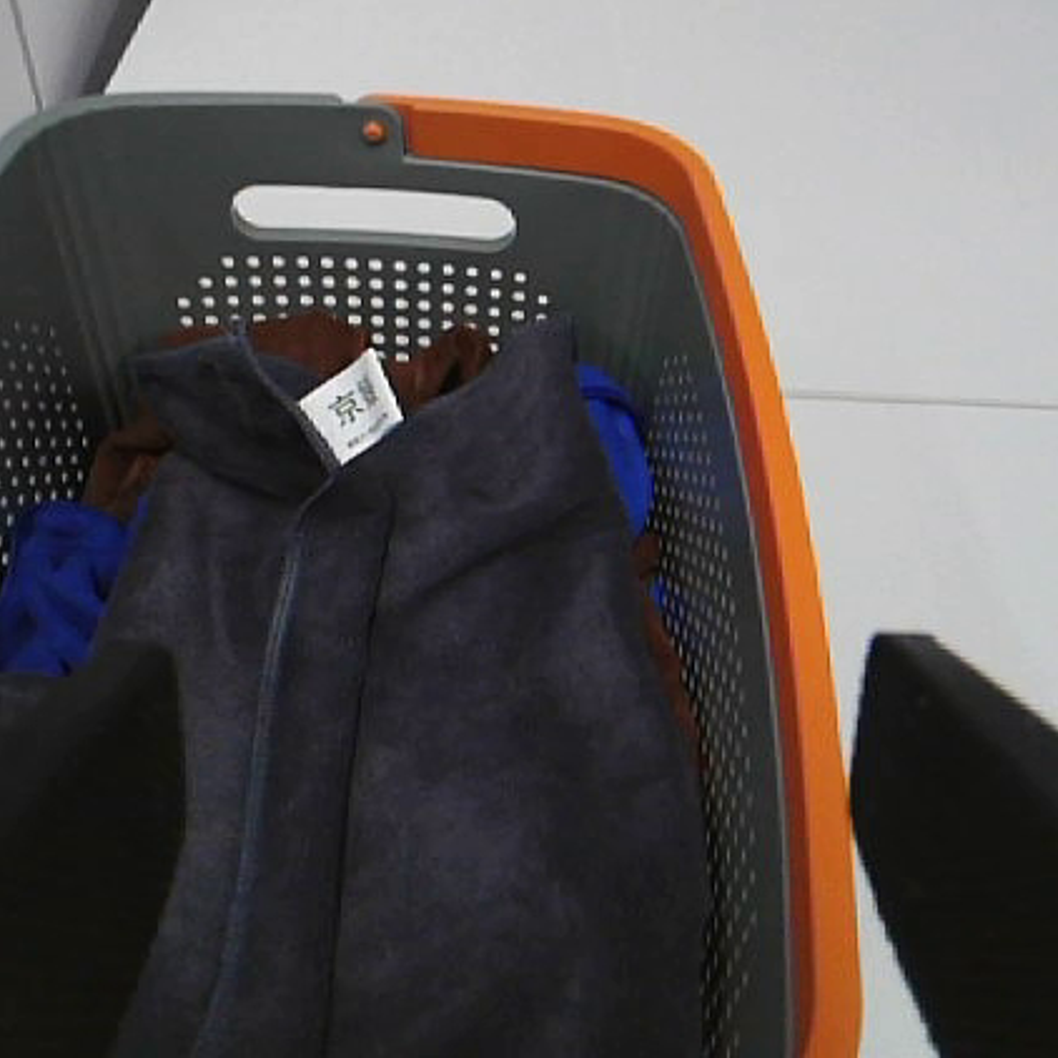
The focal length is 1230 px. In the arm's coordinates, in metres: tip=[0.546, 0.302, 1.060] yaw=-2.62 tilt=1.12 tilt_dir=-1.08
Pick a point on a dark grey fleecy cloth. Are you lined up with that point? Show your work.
Dark grey fleecy cloth: at (445, 708)
Where the gripper would land if lowered straight down: below the image
Gap right in the image ~ -0.002 m
Gap up in the image ~ 0.156 m
Image right, in the arm's axes = (cos(yaw), sin(yaw)) = (cos(-2.62), sin(-2.62)) = (-0.867, -0.498)
Image up, in the arm's axes = (-sin(yaw), cos(yaw)) = (0.498, -0.867)
Move = gap right * image right + gap up * image up = -0.002 * (-0.867, -0.498) + 0.156 * (0.498, -0.867) = (0.079, -0.134) m
New position = tip + move = (0.546, 0.302) + (0.079, -0.134) = (0.625, 0.168) m
Length of the move = sqrt(0.079**2 + (-0.134)**2) = 0.156 m
Lined up (within 0.02 m)? 0.156 >= 0.02, so no
